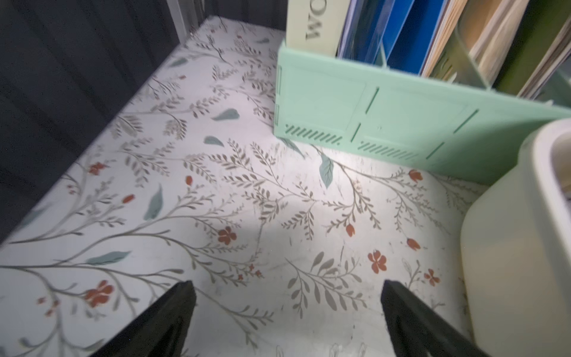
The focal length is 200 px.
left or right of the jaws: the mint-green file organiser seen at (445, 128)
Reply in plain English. Horizontally, the mint-green file organiser seen at (445, 128) is offset from the gripper to the right.
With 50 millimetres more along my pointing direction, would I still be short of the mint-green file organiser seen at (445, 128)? Yep.
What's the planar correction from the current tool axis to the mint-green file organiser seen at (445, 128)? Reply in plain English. The in-plane displacement from the gripper axis to the mint-green file organiser seen at (445, 128) amounts to 140 millimetres right and 45 millimetres up.
